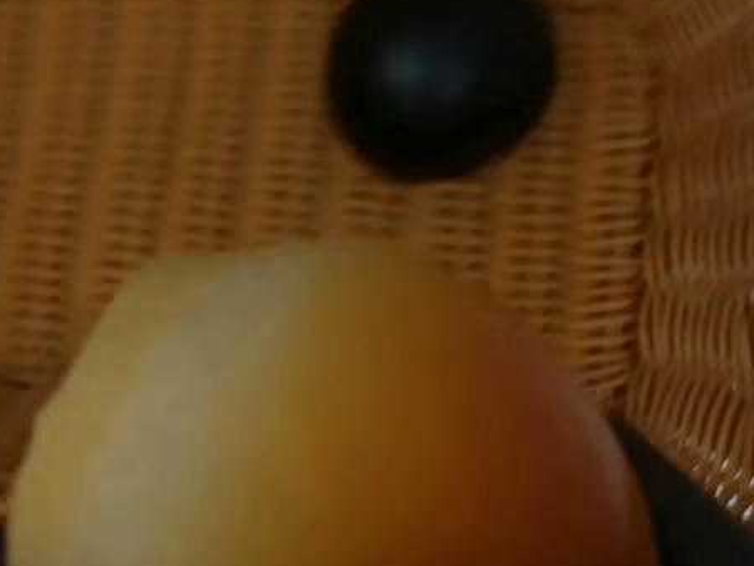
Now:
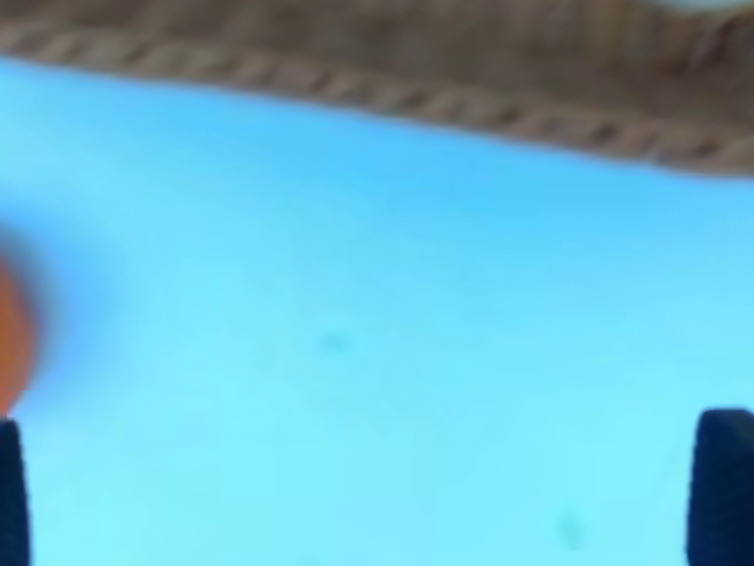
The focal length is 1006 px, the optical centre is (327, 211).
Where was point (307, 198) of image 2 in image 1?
out of view
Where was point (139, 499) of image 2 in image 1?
out of view
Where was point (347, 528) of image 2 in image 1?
out of view
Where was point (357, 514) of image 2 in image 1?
out of view
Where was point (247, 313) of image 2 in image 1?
out of view
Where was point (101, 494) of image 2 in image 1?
out of view
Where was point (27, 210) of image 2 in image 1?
out of view
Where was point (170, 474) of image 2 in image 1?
out of view
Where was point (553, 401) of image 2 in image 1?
out of view
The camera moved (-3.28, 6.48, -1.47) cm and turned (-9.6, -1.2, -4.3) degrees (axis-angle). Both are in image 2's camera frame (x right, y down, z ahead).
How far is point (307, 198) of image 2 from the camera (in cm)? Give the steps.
Same point in image 1: out of view, so can't triangulate
Depth: about 34.7 cm
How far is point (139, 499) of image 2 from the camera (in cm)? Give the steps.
Same point in image 1: out of view, so can't triangulate
Depth: about 35.6 cm
